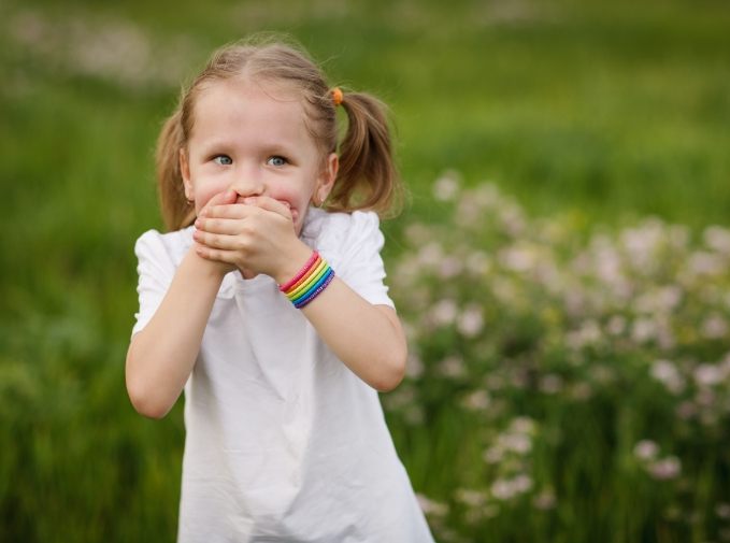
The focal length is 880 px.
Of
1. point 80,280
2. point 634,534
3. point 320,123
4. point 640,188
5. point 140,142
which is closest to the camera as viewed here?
point 320,123

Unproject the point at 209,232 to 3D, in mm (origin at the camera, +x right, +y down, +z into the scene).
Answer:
(-276, -69, 1553)

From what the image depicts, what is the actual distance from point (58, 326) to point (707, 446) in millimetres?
2526

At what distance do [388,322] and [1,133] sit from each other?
553 centimetres

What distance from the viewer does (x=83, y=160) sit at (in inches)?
235

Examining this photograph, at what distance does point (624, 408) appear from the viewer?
9.89 ft

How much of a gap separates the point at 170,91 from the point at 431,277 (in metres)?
5.34

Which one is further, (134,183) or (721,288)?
(134,183)

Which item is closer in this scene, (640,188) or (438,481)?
(438,481)

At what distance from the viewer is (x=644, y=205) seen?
522 centimetres

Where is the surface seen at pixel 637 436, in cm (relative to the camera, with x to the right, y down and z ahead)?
(92, 56, 296)

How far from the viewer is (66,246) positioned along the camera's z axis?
4.62m

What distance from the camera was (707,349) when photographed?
10.5 ft

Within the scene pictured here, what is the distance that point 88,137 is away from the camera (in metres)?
6.49

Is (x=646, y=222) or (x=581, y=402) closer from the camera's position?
(x=581, y=402)

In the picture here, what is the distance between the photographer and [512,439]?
274 cm

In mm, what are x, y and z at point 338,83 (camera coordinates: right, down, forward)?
(-60, -420, 1956)

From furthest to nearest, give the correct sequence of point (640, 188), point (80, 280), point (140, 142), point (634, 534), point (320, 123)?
point (140, 142)
point (640, 188)
point (80, 280)
point (634, 534)
point (320, 123)

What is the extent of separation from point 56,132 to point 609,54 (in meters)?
6.27

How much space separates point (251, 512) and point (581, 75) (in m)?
7.77

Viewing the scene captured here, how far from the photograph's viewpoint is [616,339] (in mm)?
3195

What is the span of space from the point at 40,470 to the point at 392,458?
1.49 meters

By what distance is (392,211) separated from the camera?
2.09 m
